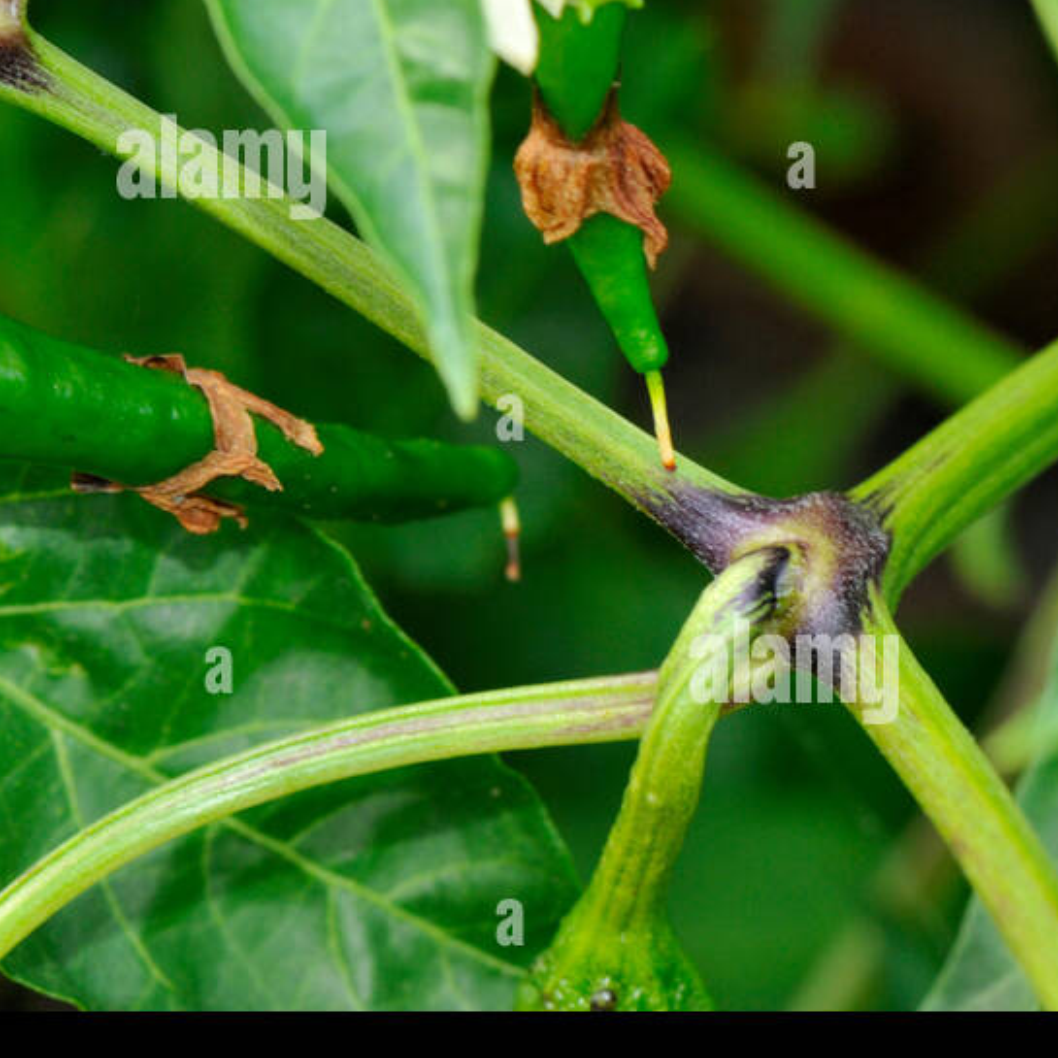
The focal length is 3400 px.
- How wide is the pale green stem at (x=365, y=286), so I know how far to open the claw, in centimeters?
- approx. 0.4 cm
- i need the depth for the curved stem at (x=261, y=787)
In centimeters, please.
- approx. 25.4 cm
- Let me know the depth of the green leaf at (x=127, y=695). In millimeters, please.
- approx. 273 mm
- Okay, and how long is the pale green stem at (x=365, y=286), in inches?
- approx. 2.5 in
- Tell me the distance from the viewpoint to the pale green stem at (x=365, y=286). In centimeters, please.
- approx. 25.9 cm
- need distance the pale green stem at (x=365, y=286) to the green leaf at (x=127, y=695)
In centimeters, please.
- approx. 4.0 cm
